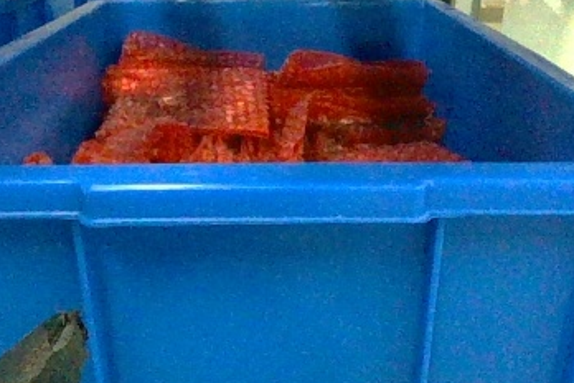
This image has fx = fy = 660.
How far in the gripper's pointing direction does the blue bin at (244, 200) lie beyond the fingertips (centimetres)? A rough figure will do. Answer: Estimated 12 cm.
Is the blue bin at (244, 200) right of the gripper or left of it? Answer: For the blue bin at (244, 200), it's left.
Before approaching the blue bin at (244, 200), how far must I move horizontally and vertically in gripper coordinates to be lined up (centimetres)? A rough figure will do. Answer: It's 3 cm to the left and 5 cm down in the gripper's frame.
